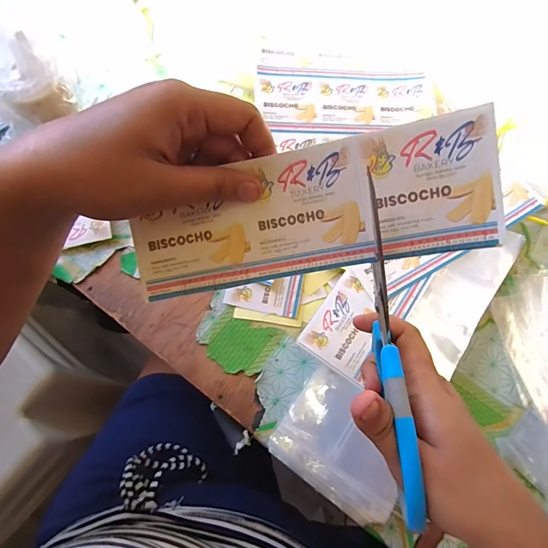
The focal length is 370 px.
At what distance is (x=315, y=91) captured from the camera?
42.0cm

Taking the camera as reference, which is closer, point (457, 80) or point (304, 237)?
point (304, 237)

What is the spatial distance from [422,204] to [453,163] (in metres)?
0.025

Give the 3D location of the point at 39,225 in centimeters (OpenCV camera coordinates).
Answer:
(-12.7, -2.6, 20.0)

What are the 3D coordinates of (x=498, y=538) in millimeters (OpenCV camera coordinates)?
(109, 128, 178)

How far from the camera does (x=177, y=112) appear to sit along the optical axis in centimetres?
17.6

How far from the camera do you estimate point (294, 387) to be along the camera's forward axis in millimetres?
350

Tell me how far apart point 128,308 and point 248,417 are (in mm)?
159

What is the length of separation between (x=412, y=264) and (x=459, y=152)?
18.6 cm

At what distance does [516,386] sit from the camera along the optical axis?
36.0 cm

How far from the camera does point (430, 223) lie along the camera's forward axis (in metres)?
0.203

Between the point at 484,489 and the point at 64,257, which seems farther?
the point at 64,257

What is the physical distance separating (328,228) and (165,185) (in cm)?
9.4

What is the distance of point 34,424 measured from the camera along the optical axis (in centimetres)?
42.1

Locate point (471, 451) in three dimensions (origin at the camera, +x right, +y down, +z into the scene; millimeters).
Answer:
(103, 92, 190)

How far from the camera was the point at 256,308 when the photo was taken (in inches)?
14.63

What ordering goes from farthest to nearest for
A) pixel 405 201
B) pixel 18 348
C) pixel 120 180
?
1. pixel 18 348
2. pixel 405 201
3. pixel 120 180

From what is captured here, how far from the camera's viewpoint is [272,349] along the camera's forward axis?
14.18 inches

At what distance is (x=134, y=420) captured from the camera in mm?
420

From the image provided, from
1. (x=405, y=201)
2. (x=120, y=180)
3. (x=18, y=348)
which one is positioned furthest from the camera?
(x=18, y=348)

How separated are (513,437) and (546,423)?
34mm

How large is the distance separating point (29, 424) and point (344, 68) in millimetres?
547

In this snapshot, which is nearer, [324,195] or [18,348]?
[324,195]
